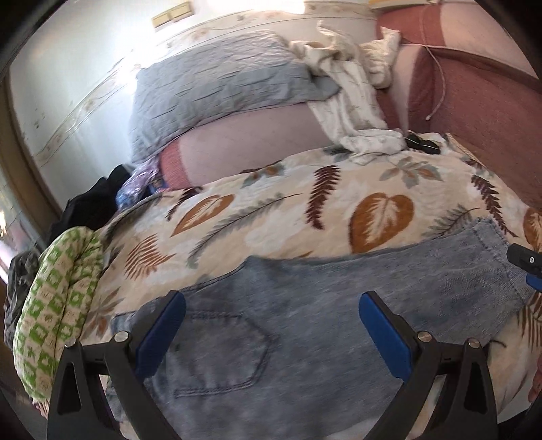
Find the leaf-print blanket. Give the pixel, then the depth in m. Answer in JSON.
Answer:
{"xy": [271, 210], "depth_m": 0.415}

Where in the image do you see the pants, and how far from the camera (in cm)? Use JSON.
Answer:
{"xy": [305, 304], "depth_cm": 23.1}

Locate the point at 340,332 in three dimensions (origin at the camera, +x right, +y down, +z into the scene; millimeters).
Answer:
(72, 102, 190)

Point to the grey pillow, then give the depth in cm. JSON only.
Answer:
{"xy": [220, 81], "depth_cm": 44.2}

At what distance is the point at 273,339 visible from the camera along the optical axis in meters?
0.205

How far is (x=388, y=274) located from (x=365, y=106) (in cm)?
47.4

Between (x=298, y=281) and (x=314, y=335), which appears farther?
(x=298, y=281)

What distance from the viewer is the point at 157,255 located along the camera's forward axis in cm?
40.9

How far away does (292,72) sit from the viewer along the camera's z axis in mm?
429

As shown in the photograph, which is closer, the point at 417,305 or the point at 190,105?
the point at 417,305

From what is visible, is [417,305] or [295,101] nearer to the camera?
[417,305]

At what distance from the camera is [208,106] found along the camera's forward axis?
0.479 m

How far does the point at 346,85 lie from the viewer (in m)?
0.451

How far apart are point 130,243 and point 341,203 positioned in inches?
20.84

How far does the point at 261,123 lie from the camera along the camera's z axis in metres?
0.527

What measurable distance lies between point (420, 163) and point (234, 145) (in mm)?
498

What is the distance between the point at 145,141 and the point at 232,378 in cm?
64.5

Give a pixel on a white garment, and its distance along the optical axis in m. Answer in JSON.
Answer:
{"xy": [352, 112], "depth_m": 0.479}

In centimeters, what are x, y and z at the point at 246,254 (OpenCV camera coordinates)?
(-3.9, 3.4, 34.5)

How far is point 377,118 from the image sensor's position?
1.489 feet

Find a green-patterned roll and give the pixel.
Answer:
[57,304]

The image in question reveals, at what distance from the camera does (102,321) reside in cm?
29.4
